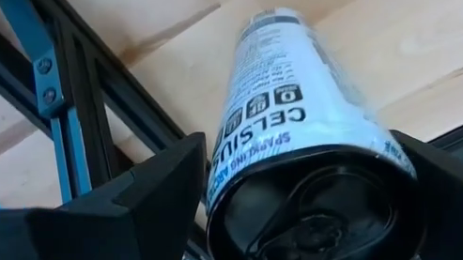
Fingertips: closer than 8.5 centimetres to the can?
A) No
B) Yes
Answer: B
